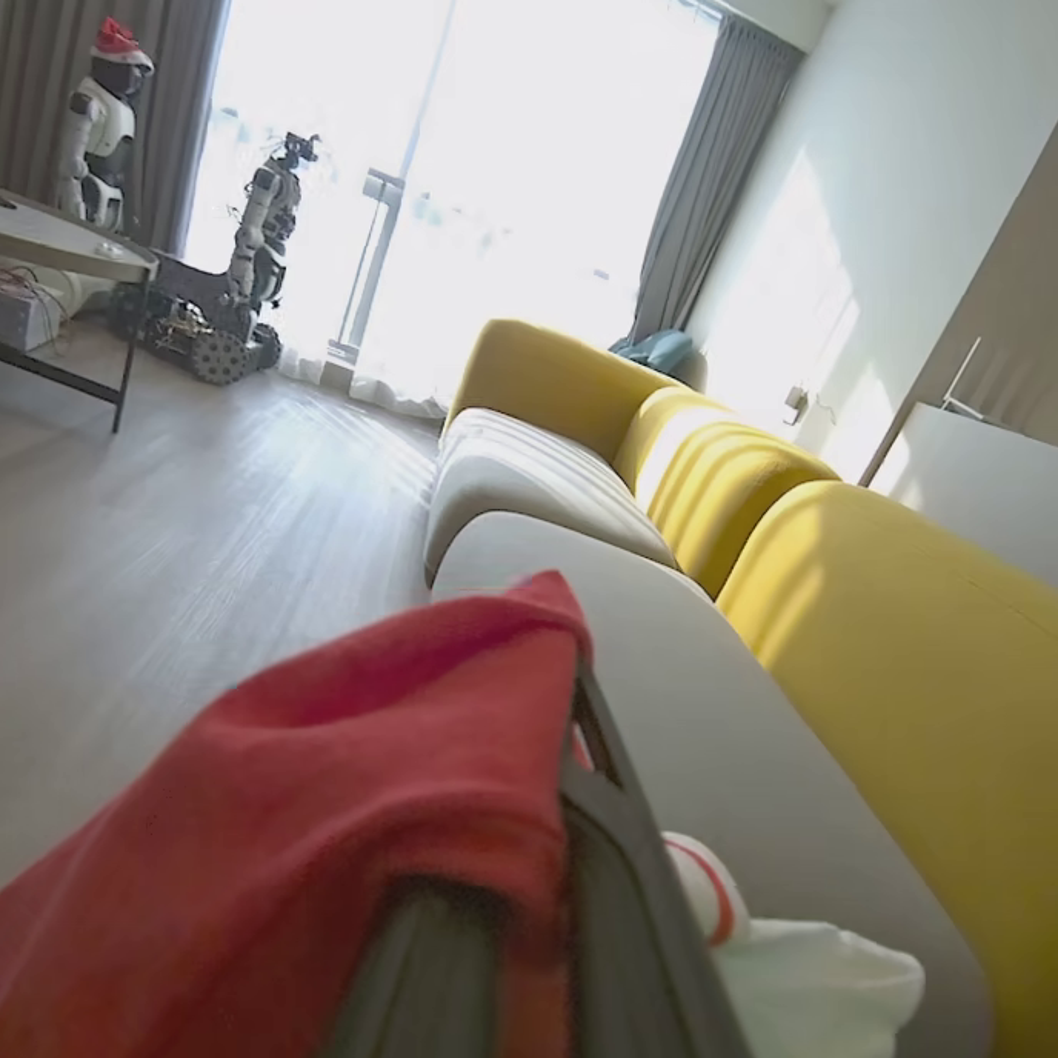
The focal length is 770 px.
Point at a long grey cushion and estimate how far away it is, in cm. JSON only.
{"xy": [748, 786], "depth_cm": 88.9}
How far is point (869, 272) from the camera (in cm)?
227.6
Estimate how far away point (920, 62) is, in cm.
247.8
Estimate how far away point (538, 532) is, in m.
1.542
